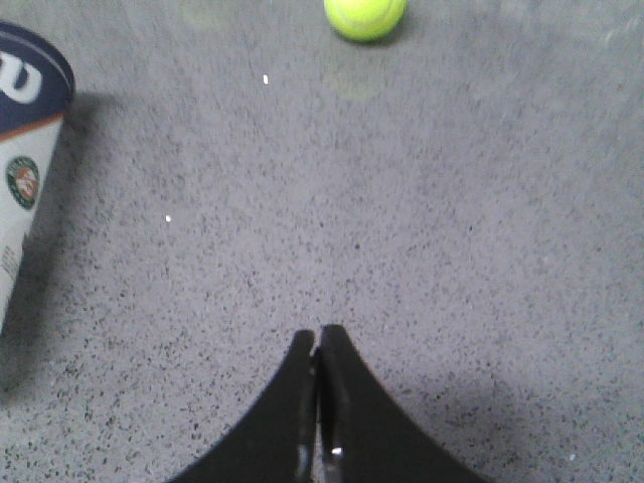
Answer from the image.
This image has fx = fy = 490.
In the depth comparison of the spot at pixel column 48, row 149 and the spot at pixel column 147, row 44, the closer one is the spot at pixel column 48, row 149.
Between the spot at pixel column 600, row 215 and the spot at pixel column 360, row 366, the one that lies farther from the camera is the spot at pixel column 600, row 215.
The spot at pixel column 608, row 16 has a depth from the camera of 449 millimeters.
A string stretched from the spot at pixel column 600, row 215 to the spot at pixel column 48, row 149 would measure 347 millimeters.
